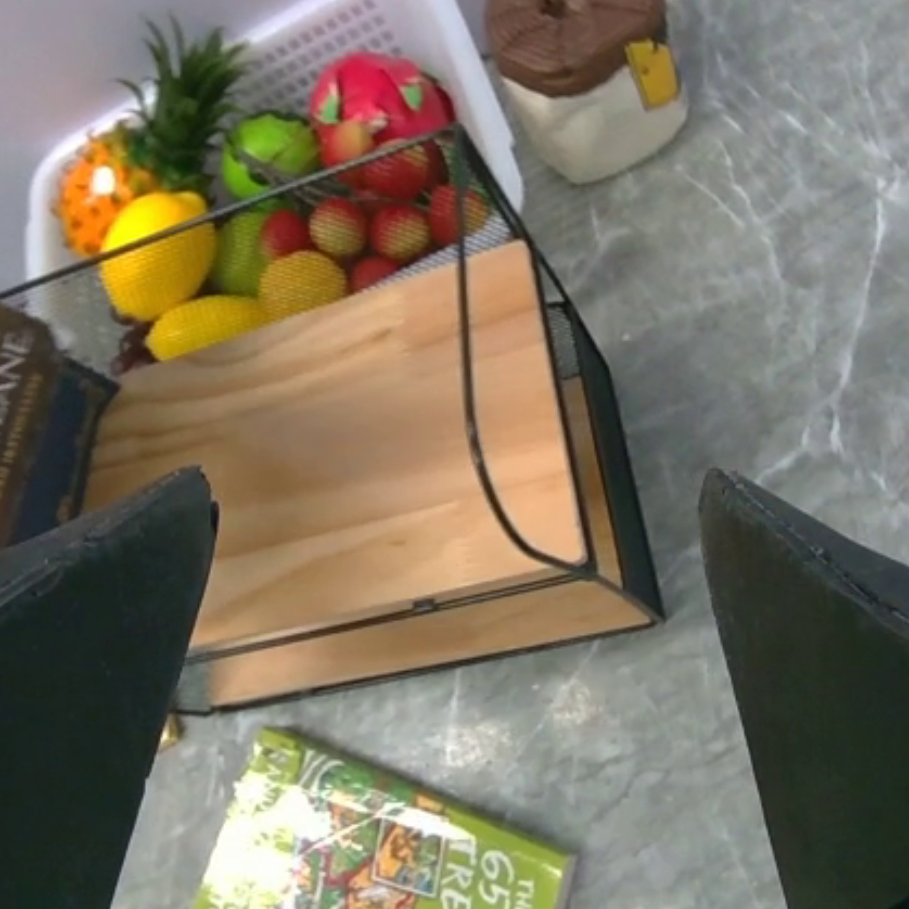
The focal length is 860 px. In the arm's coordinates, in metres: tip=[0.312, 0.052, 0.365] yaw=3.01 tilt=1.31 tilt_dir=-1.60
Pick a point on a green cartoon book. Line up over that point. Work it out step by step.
Green cartoon book: at (385, 858)
Where the gripper would land: (728, 676)
Offset right in the image ≈ -0.186 m
Offset up in the image ≈ -0.090 m
Image right, in the arm's axes = (cos(yaw), sin(yaw)) = (cos(3.01), sin(3.01)) = (-0.991, 0.131)
Image up, in the arm's axes = (-sin(yaw), cos(yaw)) = (-0.131, -0.991)
Move = offset right × image right + offset up × image up = -0.186 × (-0.991, 0.131) + (-0.090) × (-0.131, -0.991) = (0.196, 0.065) m
Target = tip + move = (0.312, 0.052) + (0.196, 0.065) = (0.508, 0.117) m
Length of the move = √(0.196² + 0.065²) = 0.206 m
Lined up to begin with (within 0.02 m)? 0.206 ≥ 0.02, so no
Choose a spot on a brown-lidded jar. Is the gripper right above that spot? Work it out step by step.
Brown-lidded jar: at (584, 40)
Where the gripper would land: (728, 676)
Offset right in the image ≈ -0.027 m
Offset up in the image ≈ 0.341 m
Image right, in the arm's axes = (cos(yaw), sin(yaw)) = (cos(3.01), sin(3.01)) = (-0.991, 0.131)
Image up, in the arm's axes = (-sin(yaw), cos(yaw)) = (-0.131, -0.991)
Move = offset right × image right + offset up × image up = -0.027 × (-0.991, 0.131) + 0.341 × (-0.131, -0.991) = (-0.018, -0.341) m
Target = tip + move = (0.312, 0.052) + (-0.018, -0.341) = (0.294, -0.289) m
Length of the move = √((-0.018)² + (-0.341)²) = 0.341 m
Lined up (within 0.02 m)? 0.341 ≥ 0.02, so no
